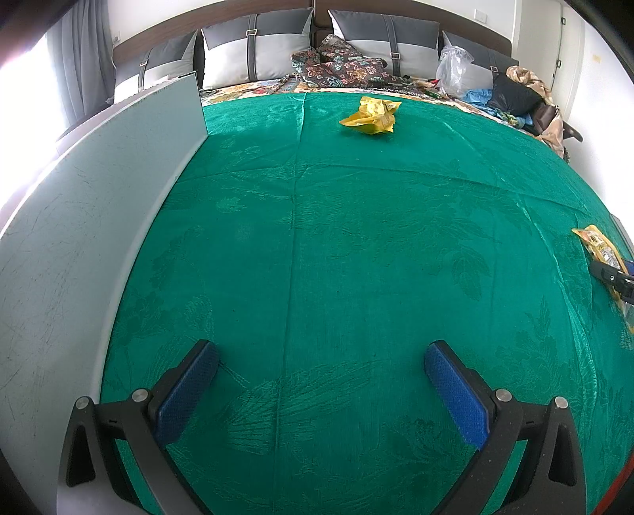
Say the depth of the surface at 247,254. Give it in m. 0.144 m.
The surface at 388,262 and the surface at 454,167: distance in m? 0.168 m.
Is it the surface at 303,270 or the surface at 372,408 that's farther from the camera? The surface at 303,270.
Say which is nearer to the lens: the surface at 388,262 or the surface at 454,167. The surface at 388,262.
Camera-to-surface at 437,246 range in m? 0.148 m.
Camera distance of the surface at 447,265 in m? 0.138 m.
